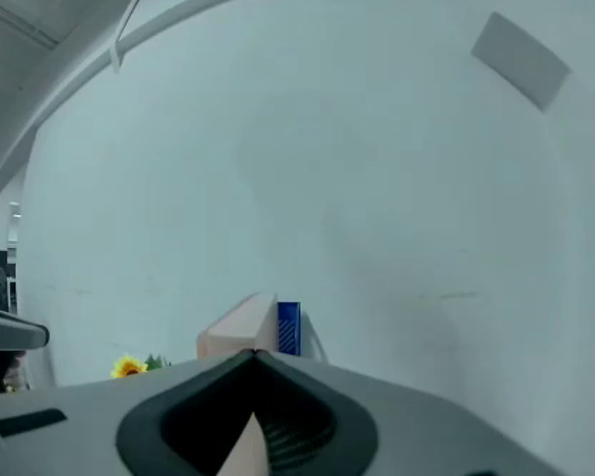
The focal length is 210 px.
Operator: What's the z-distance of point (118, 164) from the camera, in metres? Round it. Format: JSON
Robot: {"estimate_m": 0.51}
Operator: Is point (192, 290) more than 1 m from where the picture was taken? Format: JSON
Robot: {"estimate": false}
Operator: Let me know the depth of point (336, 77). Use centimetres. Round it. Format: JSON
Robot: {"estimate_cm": 44}
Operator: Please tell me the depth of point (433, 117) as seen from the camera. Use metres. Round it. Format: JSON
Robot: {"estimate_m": 0.40}
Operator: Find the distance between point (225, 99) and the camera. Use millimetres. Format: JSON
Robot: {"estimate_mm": 481}
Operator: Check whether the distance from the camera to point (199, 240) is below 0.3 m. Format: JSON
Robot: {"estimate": false}
